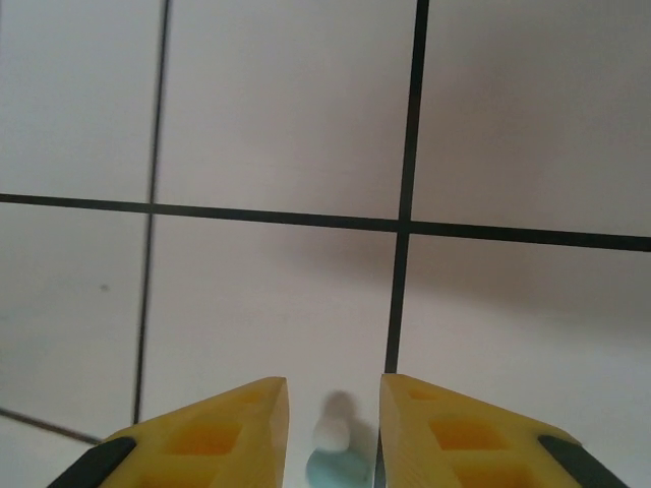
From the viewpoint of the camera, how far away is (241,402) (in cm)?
7.6

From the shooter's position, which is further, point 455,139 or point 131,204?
point 131,204

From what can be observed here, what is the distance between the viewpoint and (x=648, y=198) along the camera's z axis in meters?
0.11

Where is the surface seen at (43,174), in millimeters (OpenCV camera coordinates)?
(-126, -33, 178)

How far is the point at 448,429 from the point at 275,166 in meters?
0.10

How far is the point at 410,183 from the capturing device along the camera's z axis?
126 millimetres

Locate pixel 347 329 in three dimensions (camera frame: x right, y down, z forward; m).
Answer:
(0.007, 0.027, 0.133)

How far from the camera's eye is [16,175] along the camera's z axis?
0.601 feet

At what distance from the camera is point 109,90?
16.5 cm

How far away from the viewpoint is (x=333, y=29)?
0.441 ft

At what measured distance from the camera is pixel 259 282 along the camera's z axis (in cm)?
14.3

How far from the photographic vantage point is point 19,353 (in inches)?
7.18

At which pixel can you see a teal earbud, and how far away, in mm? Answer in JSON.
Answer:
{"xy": [336, 455], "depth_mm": 129}

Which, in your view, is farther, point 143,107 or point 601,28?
point 143,107

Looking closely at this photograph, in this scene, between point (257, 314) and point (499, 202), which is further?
point (257, 314)

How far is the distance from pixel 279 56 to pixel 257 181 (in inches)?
1.75

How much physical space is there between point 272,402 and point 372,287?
0.06 metres

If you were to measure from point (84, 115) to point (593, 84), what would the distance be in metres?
0.19
